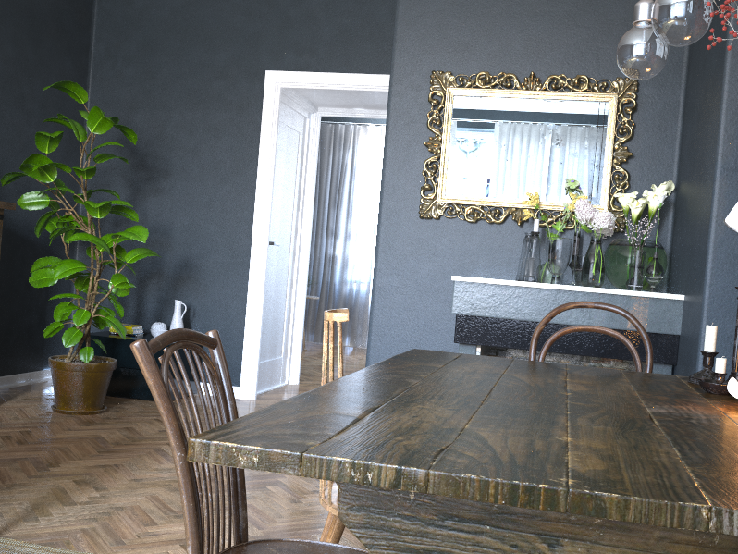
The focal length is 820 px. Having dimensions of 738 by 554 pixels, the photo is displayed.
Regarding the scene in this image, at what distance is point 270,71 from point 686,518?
5165 millimetres

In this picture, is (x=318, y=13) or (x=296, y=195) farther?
(x=296, y=195)

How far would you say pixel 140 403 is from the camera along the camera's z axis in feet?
17.2

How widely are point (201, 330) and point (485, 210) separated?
8.21 feet

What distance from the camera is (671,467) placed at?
1.11 m

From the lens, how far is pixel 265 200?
224 inches

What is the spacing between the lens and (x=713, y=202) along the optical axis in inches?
116

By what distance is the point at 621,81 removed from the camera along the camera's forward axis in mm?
4055

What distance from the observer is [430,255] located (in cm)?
430

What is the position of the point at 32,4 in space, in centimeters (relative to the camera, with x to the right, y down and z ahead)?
(-216, -176, 539)

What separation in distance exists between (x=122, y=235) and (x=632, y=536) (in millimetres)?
4284

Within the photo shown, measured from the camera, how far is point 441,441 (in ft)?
3.81

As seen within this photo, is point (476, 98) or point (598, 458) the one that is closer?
point (598, 458)

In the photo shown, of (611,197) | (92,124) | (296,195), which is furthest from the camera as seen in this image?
(296,195)

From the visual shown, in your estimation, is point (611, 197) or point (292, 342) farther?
point (292, 342)

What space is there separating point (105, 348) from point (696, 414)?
4464 mm

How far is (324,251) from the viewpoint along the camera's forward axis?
10.4m

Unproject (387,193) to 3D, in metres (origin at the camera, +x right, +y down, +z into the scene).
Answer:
(0.10, -0.44, 4.36)

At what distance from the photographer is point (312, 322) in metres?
10.4

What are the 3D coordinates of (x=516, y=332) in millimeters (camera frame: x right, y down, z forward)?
(654, 246, 3611)

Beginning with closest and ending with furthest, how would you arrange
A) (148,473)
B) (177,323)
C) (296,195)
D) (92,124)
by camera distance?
(148,473)
(92,124)
(177,323)
(296,195)

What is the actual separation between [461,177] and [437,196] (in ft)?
0.51

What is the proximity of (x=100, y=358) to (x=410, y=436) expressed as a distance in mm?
4199
